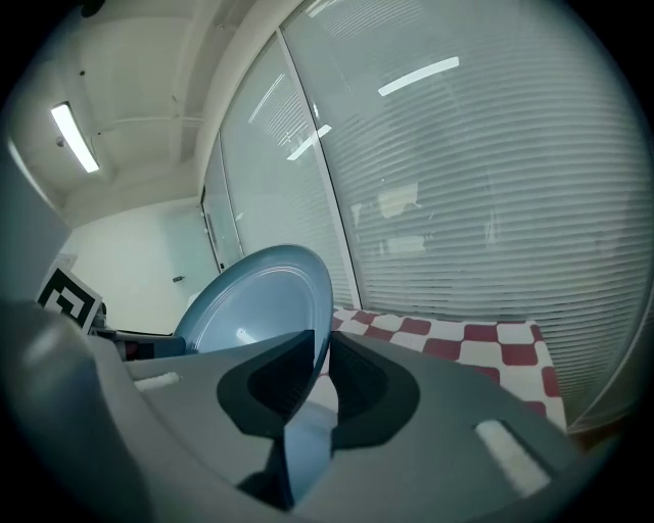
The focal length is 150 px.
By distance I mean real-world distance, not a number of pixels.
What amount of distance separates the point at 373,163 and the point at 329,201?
0.19 metres

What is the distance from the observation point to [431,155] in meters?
0.28

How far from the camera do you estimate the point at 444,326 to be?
0.34 m

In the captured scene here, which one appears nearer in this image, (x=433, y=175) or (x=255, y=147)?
(x=433, y=175)

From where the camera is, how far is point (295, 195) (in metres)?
0.61

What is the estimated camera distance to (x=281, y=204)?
69.7 centimetres

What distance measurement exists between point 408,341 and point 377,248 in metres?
0.27

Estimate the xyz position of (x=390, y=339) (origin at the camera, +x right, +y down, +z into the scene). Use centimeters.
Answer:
(17.0, 21.7, 36.8)

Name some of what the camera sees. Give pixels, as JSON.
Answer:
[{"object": "large blue bowl", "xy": [255, 305]}]

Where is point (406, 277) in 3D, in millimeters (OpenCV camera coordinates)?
(232, 56, 423)

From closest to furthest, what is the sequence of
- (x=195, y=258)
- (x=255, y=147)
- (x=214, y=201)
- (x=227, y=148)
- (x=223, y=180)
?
1. (x=255, y=147)
2. (x=227, y=148)
3. (x=223, y=180)
4. (x=214, y=201)
5. (x=195, y=258)

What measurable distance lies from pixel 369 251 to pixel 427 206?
8.44 inches

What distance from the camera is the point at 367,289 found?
0.52 meters

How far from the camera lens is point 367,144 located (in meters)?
0.37

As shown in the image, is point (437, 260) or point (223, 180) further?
point (223, 180)

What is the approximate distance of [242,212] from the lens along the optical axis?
1.03 metres

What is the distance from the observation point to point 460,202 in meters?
0.28

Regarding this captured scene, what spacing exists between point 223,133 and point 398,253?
162.8cm
